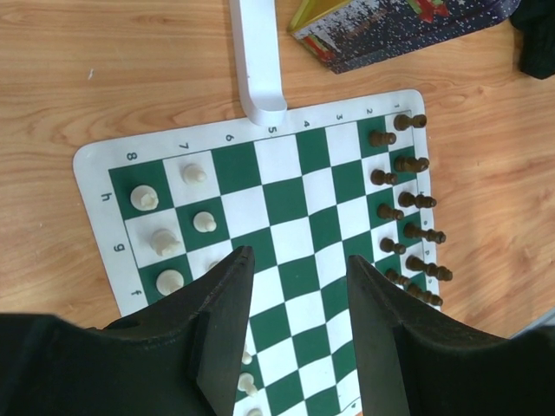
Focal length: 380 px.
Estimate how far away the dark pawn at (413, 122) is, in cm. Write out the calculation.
Real size ≈ 3.2 cm
Edge pixels: (394, 122), (426, 122)
Size in pixels = 426 - 394 = 32 px
Depth = focal length · real size / size in pixels = 380 · 3.2 / 32 = 38.0 cm
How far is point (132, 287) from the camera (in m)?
0.275
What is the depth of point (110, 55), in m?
0.248
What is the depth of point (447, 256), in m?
0.464
